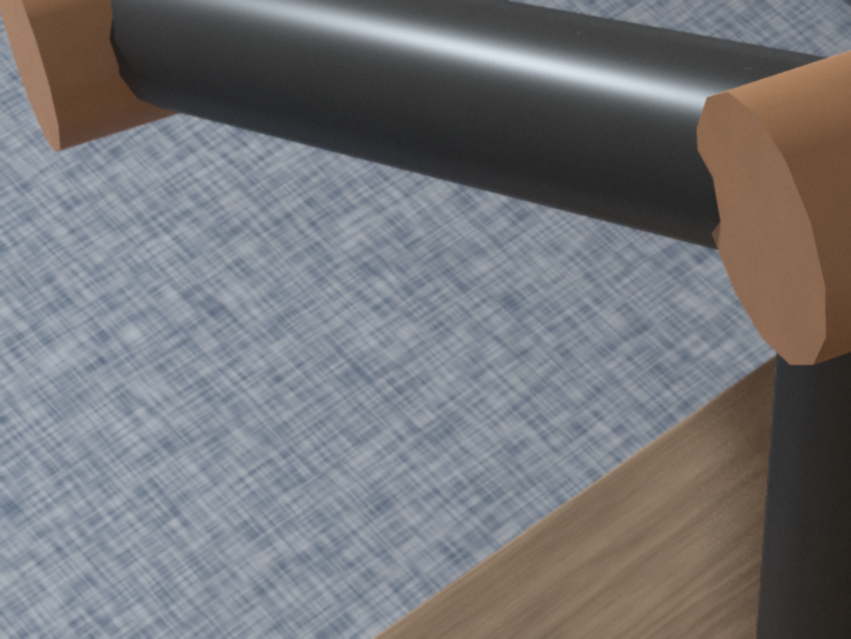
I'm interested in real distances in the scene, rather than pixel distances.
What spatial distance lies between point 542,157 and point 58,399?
56.54 inches

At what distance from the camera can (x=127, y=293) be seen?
7.696 ft

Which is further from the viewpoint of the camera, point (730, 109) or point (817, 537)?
point (817, 537)

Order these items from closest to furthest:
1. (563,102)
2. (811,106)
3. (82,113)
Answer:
1. (811,106)
2. (563,102)
3. (82,113)

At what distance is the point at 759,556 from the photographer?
1.244m

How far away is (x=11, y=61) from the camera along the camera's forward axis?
250.0cm

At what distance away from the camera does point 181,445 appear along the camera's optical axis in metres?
2.255

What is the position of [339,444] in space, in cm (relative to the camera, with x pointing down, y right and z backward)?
(9.5, -6.6, -225.3)

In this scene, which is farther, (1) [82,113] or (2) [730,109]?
(1) [82,113]

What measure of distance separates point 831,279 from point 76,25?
1.237ft

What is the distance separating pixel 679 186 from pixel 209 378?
1.473m

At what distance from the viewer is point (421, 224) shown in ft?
7.823

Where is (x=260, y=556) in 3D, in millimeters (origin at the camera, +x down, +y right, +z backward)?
(176, -123, -2192)

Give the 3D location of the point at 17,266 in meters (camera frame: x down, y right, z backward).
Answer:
(-0.042, -0.327, -2.364)

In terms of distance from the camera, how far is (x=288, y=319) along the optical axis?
2.327 meters

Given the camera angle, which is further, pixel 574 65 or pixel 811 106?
pixel 574 65

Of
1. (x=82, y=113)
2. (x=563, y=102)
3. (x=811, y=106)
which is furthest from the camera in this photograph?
(x=82, y=113)

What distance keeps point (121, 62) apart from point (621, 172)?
0.264 m

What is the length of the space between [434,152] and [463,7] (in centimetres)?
4.7

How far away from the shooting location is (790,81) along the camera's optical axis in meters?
0.794

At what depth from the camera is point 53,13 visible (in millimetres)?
1055

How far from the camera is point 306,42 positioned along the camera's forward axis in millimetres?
972

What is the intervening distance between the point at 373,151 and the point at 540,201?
7.6 centimetres
